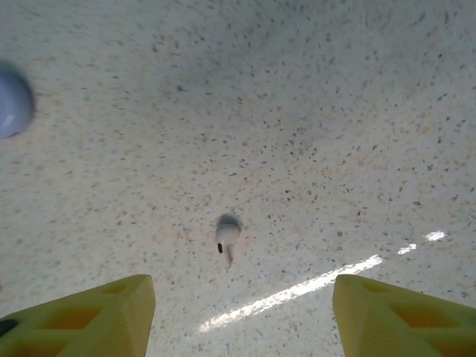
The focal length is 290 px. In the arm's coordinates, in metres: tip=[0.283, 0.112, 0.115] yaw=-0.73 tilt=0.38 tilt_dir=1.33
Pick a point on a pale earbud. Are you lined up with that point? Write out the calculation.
Pale earbud: pixel (226, 236)
Going straight down, the gripper lands at: (271, 213)
Error right in the picture ~ -0.030 m
Error up in the picture ~ -0.015 m
Picture right, in the arm's axes = (cos(yaw), sin(yaw)) = (cos(-0.73), sin(-0.73)) = (0.745, -0.667)
Picture up, in the arm's axes = (-sin(yaw), cos(yaw)) = (0.667, 0.745)
Move = error right * picture right + error up * picture up = -0.030 * (0.745, -0.667) + (-0.015) * (0.667, 0.745) = (-0.032, 0.009) m
Target = tip + move = (0.283, 0.112) + (-0.032, 0.009) = (0.251, 0.121) m
Length of the move = sqrt((-0.032)**2 + 0.009**2) = 0.033 m
Lined up (within 0.02 m)? 0.033 >= 0.02, so no
